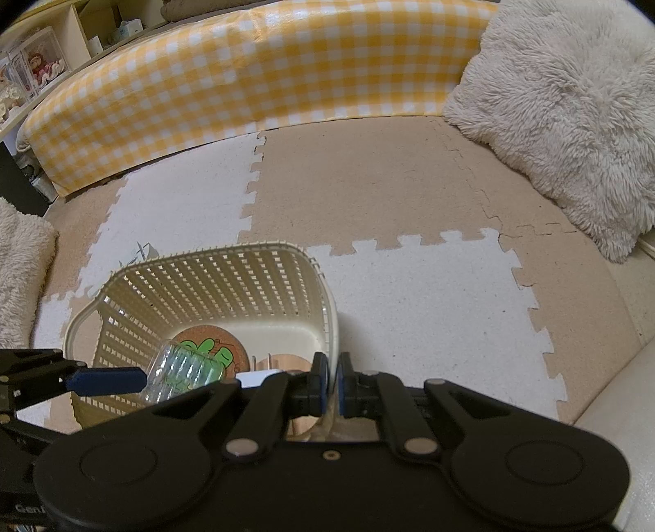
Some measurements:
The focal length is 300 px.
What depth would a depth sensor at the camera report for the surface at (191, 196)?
39.0 centimeters

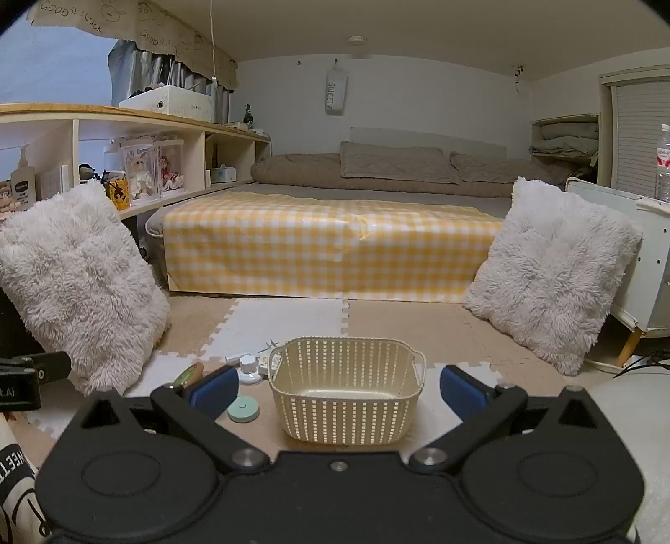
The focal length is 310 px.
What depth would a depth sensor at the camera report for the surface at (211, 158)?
160.6 centimeters

